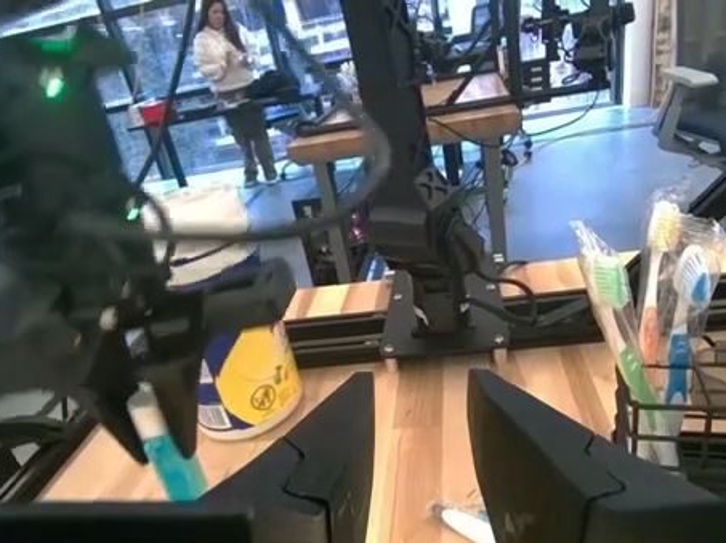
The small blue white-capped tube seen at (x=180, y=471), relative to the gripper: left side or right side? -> Left.
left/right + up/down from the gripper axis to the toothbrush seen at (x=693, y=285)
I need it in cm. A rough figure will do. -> Right by 14 cm, down by 3 cm.
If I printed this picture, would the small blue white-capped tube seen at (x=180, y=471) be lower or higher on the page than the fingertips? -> Lower.
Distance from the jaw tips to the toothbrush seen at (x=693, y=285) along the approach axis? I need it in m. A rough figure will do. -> About 0.14 m.
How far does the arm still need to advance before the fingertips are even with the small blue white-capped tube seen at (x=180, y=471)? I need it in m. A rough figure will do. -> About 0.14 m.
